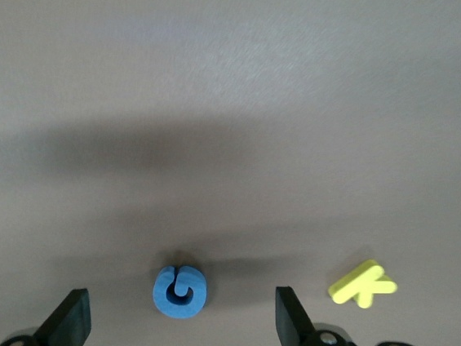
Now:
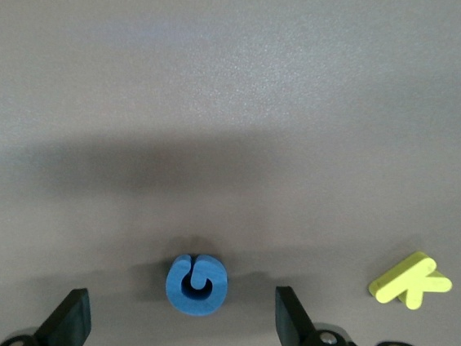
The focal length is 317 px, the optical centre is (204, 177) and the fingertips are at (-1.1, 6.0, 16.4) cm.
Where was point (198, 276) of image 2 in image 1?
[181, 285]
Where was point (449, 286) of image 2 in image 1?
[394, 288]
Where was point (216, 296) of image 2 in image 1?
[197, 301]
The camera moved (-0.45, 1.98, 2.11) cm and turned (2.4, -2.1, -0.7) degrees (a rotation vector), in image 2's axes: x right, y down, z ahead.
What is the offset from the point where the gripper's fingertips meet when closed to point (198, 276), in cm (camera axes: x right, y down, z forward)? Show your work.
In image 1: (181, 285)
Lens distortion: small
Without the rotation = (181, 285) rotated by (-2.4, 2.1, 0.7) degrees = (191, 300)
Parallax in y = 300 - 276 = 24 px
Pixels from centre = 300 - 177 = 123 px
Depth = (focal length · move down - pixels from centre · move ahead) / parallax = (317 · 1.98 - 123 · 2.11) / 24 = (627.66 - 259.53) / 24 = 368.13 / 24 = 15.3 cm
Right of the camera = (x - centre x) · depth / focal length = (198 - 204) · 15.3 / 317 = -0.3 cm
Down from the camera = (y - centre y) · depth / focal length = (276 - 177) · 15.3 / 317 = 4.8 cm
From the fingertips = (right, down, depth) - fingertips = (-0.3, 4.8, 15.3) - (-1.1, 6.0, 16.4) = (0.8, -1.2, -1.1) cm
Between the fingers? maybe
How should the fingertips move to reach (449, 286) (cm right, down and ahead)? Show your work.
In image 1: (394, 288)
Lens distortion: small
Without the rotation = (394, 288) rotated by (-2.4, 2.1, 0.7) degrees = (412, 308)
Parallax in x = 412 - 449 = -37 px
Pixels from centre = 412 - 204 = 208 px
Depth = (focal length · move right - pixels from centre · move ahead) / parallax = (317 · (-0.45) - 208 · 2.11) / (-37) = (-142.65 - 438.88) / (-37) = -581.53 / (-37) = 15.7 cm
Right of the camera ≈ 12.3 cm
Down from the camera ≈ 5.5 cm
From the fingertips = (right, down, depth) - fingertips = (12.3, 5.5, 15.7) - (-1.1, 6.0, 16.4) = (13.4, -0.5, -0.7) cm
Between the fingers? no
